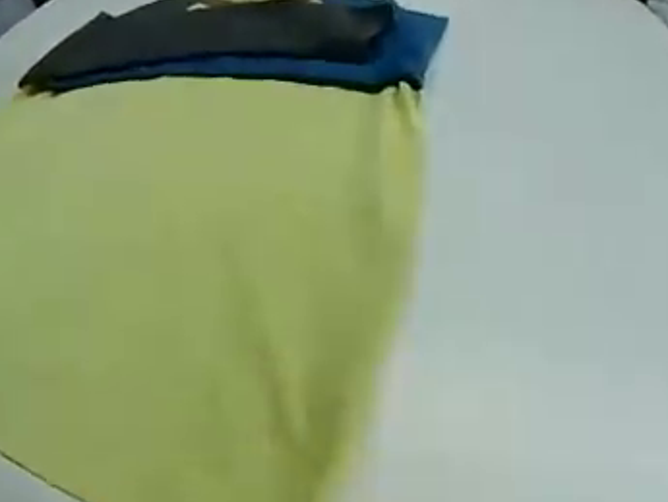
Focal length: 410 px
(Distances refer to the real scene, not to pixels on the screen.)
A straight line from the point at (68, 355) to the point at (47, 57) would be 322 mm long.
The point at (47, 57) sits 289 mm from the camera.
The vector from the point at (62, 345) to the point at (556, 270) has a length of 216 mm.
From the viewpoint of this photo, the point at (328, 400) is 130 mm away.
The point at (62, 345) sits 140 mm from the camera.
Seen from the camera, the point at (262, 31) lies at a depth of 278 mm.
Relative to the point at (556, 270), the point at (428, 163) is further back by 33 mm.
